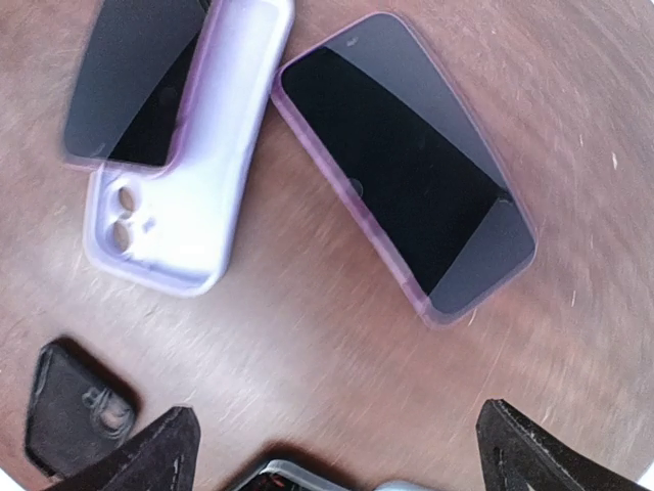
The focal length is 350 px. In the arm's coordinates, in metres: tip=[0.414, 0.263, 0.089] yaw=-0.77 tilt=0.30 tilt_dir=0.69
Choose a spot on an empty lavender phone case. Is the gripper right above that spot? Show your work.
Empty lavender phone case: at (194, 174)
Going straight down, the gripper lands at: (331, 334)
Error right in the image ≈ -0.062 m
Error up in the image ≈ 0.080 m
Image right, in the arm's axes = (cos(yaw), sin(yaw)) = (cos(-0.77), sin(-0.77)) = (0.718, -0.696)
Image up, in the arm's axes = (-sin(yaw), cos(yaw)) = (0.696, 0.718)
Move = error right × image right + error up × image up = -0.062 × (0.718, -0.696) + 0.080 × (0.696, 0.718) = (0.011, 0.101) m
Goal = tip + move = (0.414, 0.263) + (0.011, 0.101) = (0.425, 0.364) m
Length of the move = √(0.011² + 0.101²) = 0.102 m
Lined up (within 0.02 m)? 0.102 ≥ 0.02, so no
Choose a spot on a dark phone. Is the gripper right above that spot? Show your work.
Dark phone: at (133, 77)
Going straight down, the gripper lands at: (331, 334)
Error right in the image ≈ -0.090 m
Error up in the image ≈ 0.127 m
Image right, in the arm's axes = (cos(yaw), sin(yaw)) = (cos(-0.77), sin(-0.77)) = (0.718, -0.696)
Image up, in the arm's axes = (-sin(yaw), cos(yaw)) = (0.696, 0.718)
Move = error right × image right + error up × image up = -0.090 × (0.718, -0.696) + 0.127 × (0.696, 0.718) = (0.024, 0.154) m
Goal = tip + move = (0.414, 0.263) + (0.024, 0.154) = (0.438, 0.417) m
Length of the move = √(0.024² + 0.154²) = 0.156 m
Lined up (within 0.02 m)? 0.156 ≥ 0.02, so no
